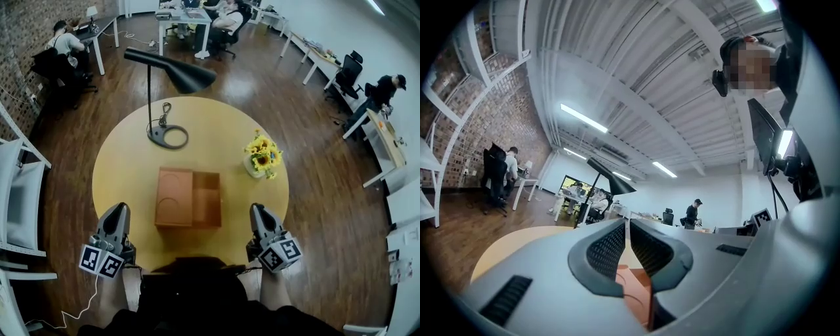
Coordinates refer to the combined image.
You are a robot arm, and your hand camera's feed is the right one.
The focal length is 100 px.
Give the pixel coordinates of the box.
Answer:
[637, 289]

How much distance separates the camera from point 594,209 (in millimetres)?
2492

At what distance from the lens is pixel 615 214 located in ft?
14.805
